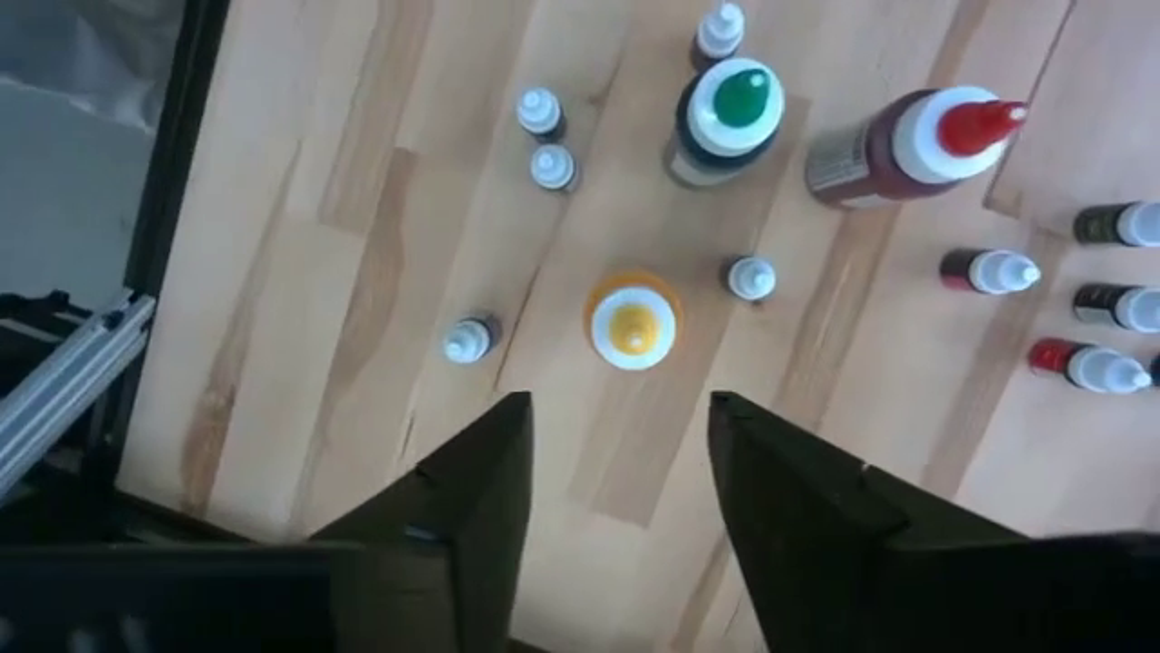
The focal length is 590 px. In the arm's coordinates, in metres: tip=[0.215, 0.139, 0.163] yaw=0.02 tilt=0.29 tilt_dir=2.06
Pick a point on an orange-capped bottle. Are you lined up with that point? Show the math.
Orange-capped bottle: at (629, 325)
Spot straight below the gripper: (642, 359)
Error right in the picture ≈ -0.005 m
Error up in the picture ≈ 0.010 m
Picture right, in the arm's axes = (cos(yaw), sin(yaw)) = (cos(0.02), sin(0.02)) = (1.000, 0.020)
Picture up, in the arm's axes = (-sin(yaw), cos(yaw)) = (-0.020, 1.000)
Move = error right * picture right + error up * picture up = -0.005 * (1.000, 0.020) + 0.010 * (-0.020, 1.000) = (-0.005, 0.010) m
New position = tip + move = (0.215, 0.139) + (-0.005, 0.010) = (0.210, 0.149) m
Distance to move = sqrt((-0.005)^2 + 0.010^2) = 0.011 m
Lined up (within 0.02 m)? 0.011 < 0.02, so yes
